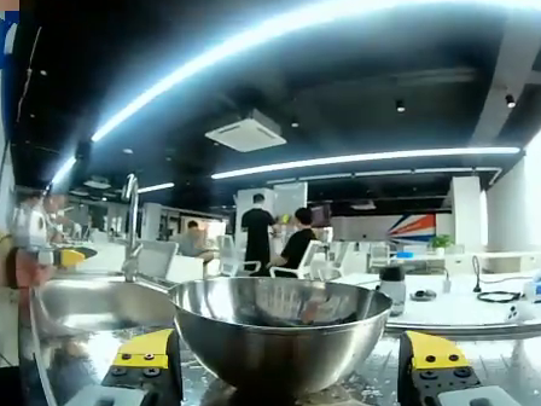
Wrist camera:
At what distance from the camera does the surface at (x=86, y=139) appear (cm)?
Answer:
379.0
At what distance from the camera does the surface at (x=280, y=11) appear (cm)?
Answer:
178.1
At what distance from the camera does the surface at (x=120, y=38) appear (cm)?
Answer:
190.4
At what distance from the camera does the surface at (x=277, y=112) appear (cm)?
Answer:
335.1
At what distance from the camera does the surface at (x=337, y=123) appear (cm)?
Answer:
349.3
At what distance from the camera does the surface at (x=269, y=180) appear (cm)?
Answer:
542.7
